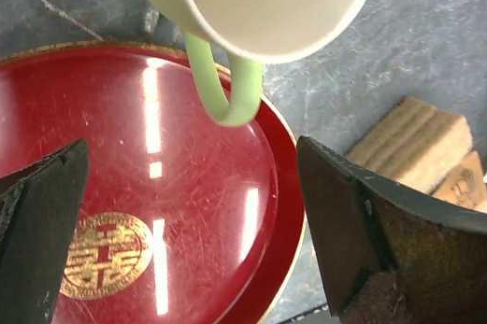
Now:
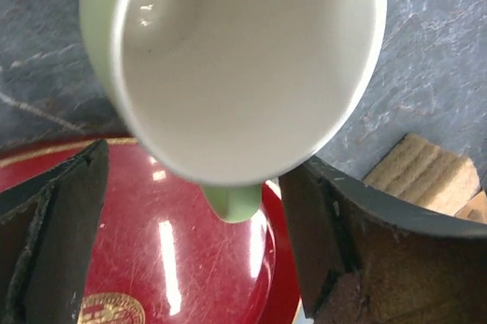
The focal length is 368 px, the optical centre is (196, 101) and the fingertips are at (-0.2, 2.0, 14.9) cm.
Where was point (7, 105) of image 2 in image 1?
[48, 11]
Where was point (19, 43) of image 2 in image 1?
out of view
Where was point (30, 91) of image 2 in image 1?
[68, 1]
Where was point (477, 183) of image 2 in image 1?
[470, 142]
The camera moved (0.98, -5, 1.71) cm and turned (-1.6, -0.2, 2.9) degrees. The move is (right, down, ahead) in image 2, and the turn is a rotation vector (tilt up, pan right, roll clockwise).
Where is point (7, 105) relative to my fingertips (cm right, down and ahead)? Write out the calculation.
In image 1: (48, 11)
Lens distortion: small
With the camera's turn undone = (48, 11) rotated by (1.6, 0.2, -2.9) degrees = (44, 8)
Shift in y = 8 - 105 = -97 px
Pixels from centre = 8 - 101 = -93 px
Depth = (focal length * move down - pixels from centre * move ahead) / shift = (368 * (-5) - (-93) * 1.71) / (-97) = (-1840 - (-159.03)) / (-97) = -1680.97 / (-97) = 17.3 cm
Right of the camera = (x - centre x) * depth / focal length = (7 - 196) * 17.3 / 368 = -8.9 cm
Down from the camera = (y - centre y) * depth / focal length = (105 - 101) * 17.3 / 368 = 0.2 cm
Offset = (right, down, depth) - fingertips = (-8.9, 0.2, 17.3) - (-0.2, 2.0, 14.9) = (-8.7, -1.8, 2.4) cm
Between the fingers? no
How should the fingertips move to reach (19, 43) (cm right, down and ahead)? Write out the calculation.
In image 1: out of view, so can't triangulate
Estimated depth ~ 16.2 cm
Right of the camera = (x - centre x) * depth / focal length = (19 - 196) * 16.2 / 368 = -7.8 cm
Down from the camera = (y - centre y) * depth / focal length = (43 - 101) * 16.2 / 368 = -2.6 cm
Offset = (right, down, depth) - fingertips = (-7.8, -2.6, 16.2) - (-0.2, 2.0, 14.9) = (-7.6, -4.6, 1.3) cm
Between the fingers? no
